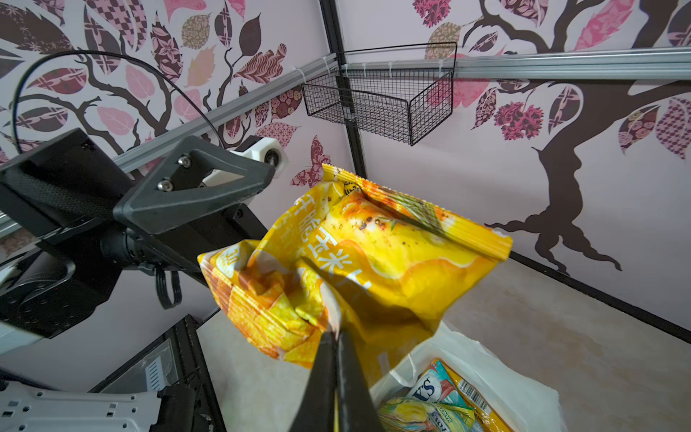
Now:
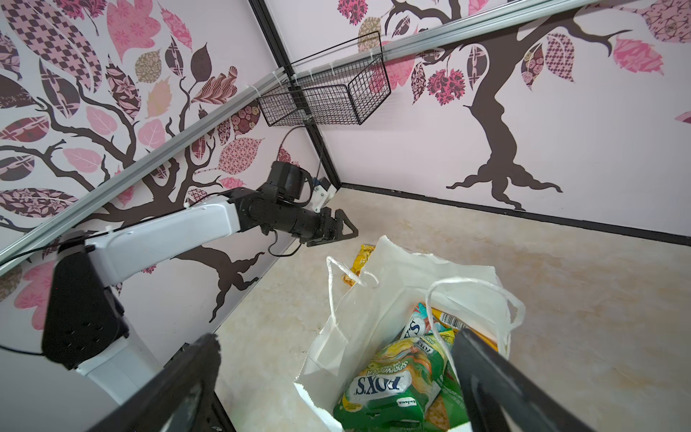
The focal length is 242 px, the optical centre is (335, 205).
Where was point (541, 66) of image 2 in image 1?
[648, 131]
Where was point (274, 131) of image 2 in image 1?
[312, 121]
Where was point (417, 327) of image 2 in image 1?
[431, 388]
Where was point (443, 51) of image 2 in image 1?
[527, 82]
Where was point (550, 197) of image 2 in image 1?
[604, 271]
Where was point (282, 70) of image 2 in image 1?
[333, 57]
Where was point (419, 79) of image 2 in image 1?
[488, 105]
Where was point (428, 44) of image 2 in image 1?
[513, 72]
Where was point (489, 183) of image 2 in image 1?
[536, 235]
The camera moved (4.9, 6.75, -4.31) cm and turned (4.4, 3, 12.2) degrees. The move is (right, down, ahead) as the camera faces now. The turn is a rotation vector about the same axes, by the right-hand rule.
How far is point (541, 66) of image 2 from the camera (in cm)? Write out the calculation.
Same point in image 1: (648, 131)
Lens distortion: small, but non-square pixels can throw off triangulation
Estimated depth ~ 44.7 cm
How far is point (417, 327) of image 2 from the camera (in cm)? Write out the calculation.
Same point in image 1: (431, 388)
Lens distortion: small, but non-square pixels can throw off triangulation
Estimated depth ~ 41.1 cm
